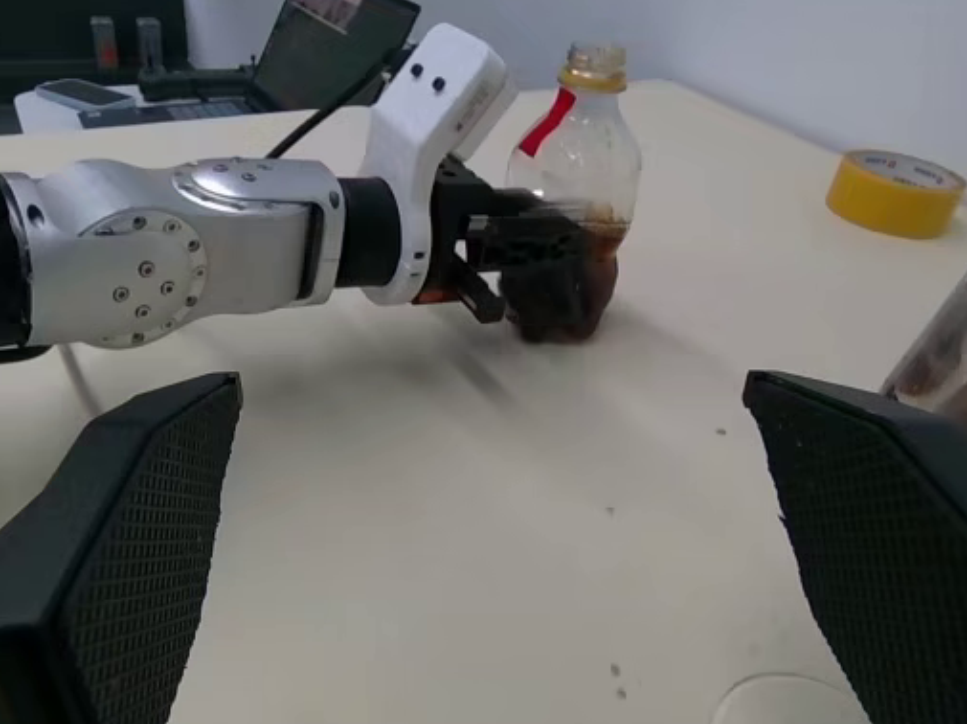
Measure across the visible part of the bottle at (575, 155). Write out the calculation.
True size ≈ 14.5 cm
Endpoints: (562, 342), (583, 45)
Size in pixels = sqrt((583 - 562)^2 + (342 - 45)^2) = 298 px
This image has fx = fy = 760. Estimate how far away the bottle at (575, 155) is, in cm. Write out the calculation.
Depth = focal length * true size / size in pixels = 760 * 14.5 / 298 = 37.0 cm
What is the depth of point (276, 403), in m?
0.330
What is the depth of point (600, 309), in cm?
38.7
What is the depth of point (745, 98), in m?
0.794
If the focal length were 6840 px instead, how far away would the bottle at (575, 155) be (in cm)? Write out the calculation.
Depth = focal length * true size / size in pixels = 6840 * 14.5 / 298 = 332.8 cm
